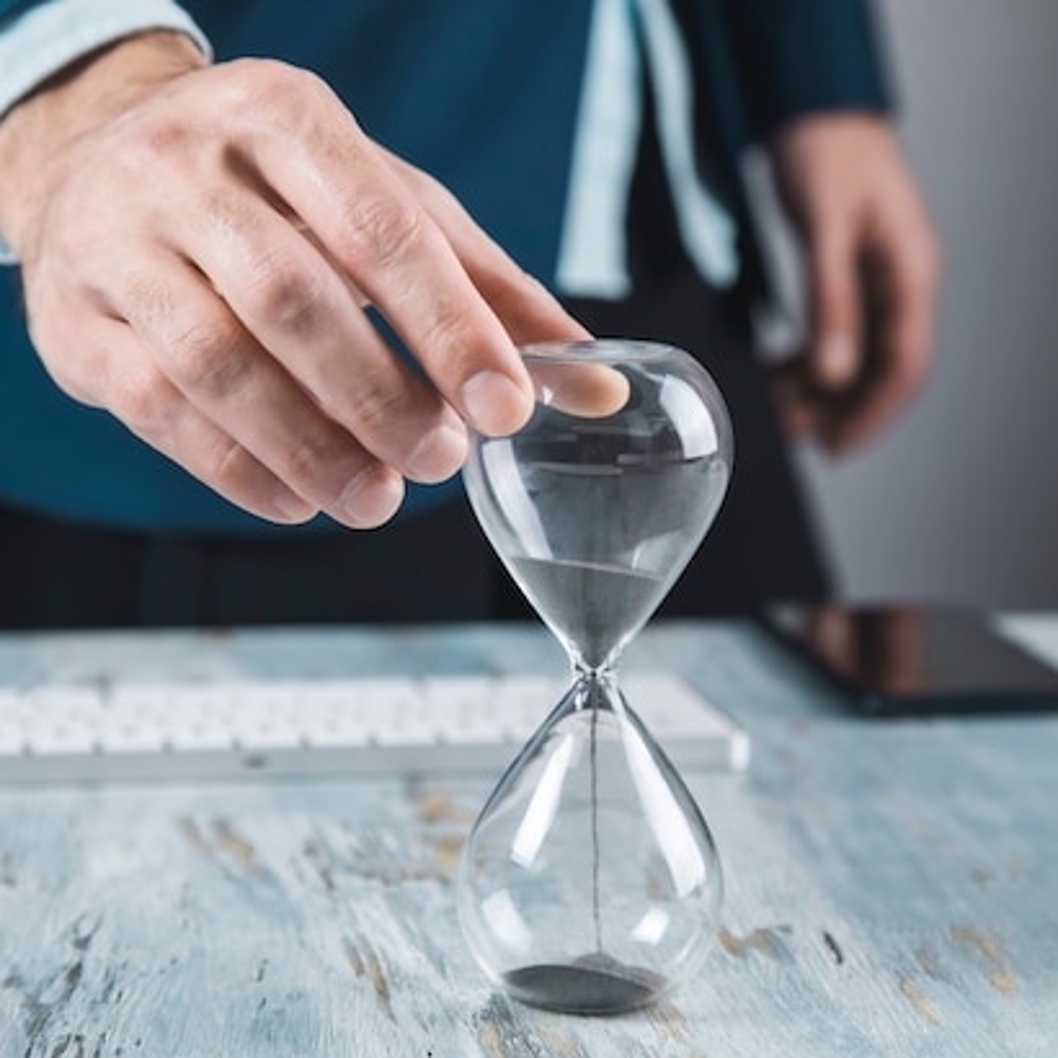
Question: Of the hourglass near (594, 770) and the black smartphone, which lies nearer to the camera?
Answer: The hourglass.

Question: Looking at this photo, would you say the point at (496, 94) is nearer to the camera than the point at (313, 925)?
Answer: No.

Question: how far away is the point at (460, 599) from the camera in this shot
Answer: About 113.8 cm.

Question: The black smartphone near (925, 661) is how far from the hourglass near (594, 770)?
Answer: About 29.7 cm.

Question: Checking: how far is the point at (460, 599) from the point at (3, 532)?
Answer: About 18.3 cm.

